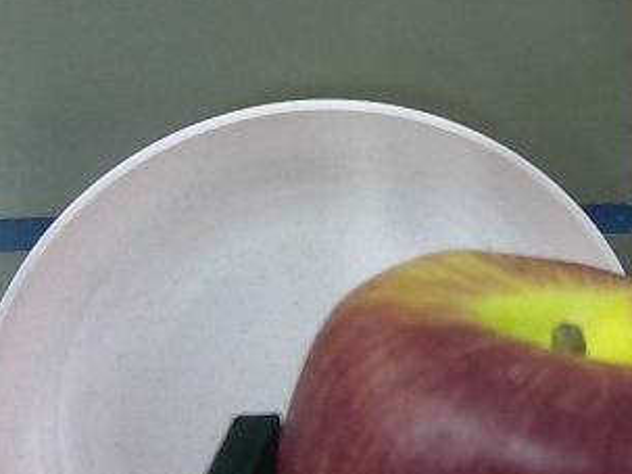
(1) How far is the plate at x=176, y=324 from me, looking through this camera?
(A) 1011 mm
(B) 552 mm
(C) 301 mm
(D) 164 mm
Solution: (C) 301 mm
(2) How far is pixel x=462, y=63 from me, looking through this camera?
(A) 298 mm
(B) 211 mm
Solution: (A) 298 mm
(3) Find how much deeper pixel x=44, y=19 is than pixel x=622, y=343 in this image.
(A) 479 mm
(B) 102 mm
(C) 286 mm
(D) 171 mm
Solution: (D) 171 mm
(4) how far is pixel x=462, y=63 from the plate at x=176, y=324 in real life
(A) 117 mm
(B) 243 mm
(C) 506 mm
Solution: (A) 117 mm
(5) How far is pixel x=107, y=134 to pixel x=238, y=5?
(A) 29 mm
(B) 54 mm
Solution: (B) 54 mm
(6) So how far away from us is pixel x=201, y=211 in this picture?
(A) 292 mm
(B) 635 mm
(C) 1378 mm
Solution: (A) 292 mm
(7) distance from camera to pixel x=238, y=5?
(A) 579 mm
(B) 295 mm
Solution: (B) 295 mm
